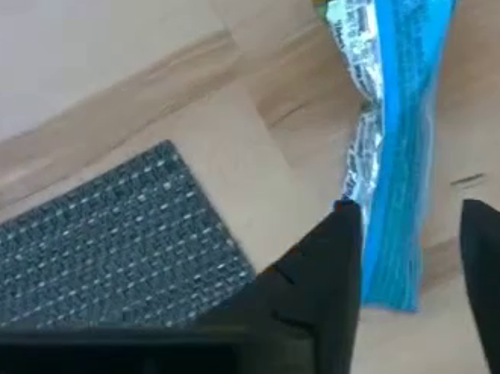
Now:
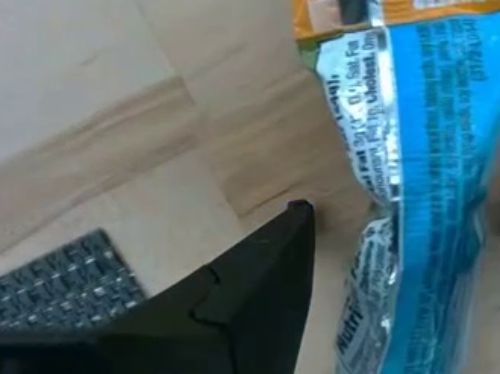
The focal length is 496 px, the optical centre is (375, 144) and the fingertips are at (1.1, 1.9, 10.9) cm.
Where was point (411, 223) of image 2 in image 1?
[389, 106]
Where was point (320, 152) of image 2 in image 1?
[325, 78]
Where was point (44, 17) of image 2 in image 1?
out of view
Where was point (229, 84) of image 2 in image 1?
[261, 33]
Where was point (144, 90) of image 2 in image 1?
[202, 38]
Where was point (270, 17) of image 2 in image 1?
out of view
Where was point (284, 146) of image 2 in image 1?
[299, 75]
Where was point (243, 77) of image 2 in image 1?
[271, 28]
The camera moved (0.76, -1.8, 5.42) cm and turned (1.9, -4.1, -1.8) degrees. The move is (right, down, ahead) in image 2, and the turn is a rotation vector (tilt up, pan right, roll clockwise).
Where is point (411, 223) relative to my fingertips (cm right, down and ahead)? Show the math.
Match in image 1: (389, 106)
Lens distortion: small
With the camera's turn undone = (389, 106) rotated by (-1.9, 4.1, 1.8) degrees = (426, 123)
Shift in y = 123 - 223 = -100 px
Pixels from centre = 123 - 144 = -21 px
Depth = (focal length * move down - pixels from centre * move ahead) / shift = (496 * (-1.8) - (-21) * 5.42) / (-100) = (-892.8 - (-113.82)) / (-100) = -778.98 / (-100) = 7.8 cm
Right of the camera = (x - centre x) * depth / focal length = (411 - 375) * 7.8 / 496 = 0.6 cm
Down from the camera = (y - centre y) * depth / focal length = (223 - 144) * 7.8 / 496 = 1.2 cm
From the fingertips = (right, down, depth) - fingertips = (0.6, 1.2, 7.8) - (1.1, 1.9, 10.9) = (-0.5, -0.7, -3.1) cm
Between the fingers? maybe
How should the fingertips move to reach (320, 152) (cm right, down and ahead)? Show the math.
Match in image 1: (325, 78)
Lens distortion: small
With the camera's turn undone = (325, 78) rotated by (-1.9, 4.1, 1.8) degrees = (363, 94)
Shift in y = 94 - 152 = -58 px
Pixels from centre = 94 - 144 = -50 px
Depth = (focal length * move down - pixels from centre * move ahead) / shift = (496 * (-1.8) - (-50) * 5.42) / (-58) = (-892.8 - (-271)) / (-58) = -621.8 / (-58) = 10.7 cm
Right of the camera = (x - centre x) * depth / focal length = (320 - 375) * 10.7 / 496 = -1.2 cm
Down from the camera = (y - centre y) * depth / focal length = (152 - 144) * 10.7 / 496 = 0.2 cm
From the fingertips = (right, down, depth) - fingertips = (-1.2, 0.2, 10.7) - (1.1, 1.9, 10.9) = (-2.3, -1.7, -0.2) cm
Between the fingers? maybe
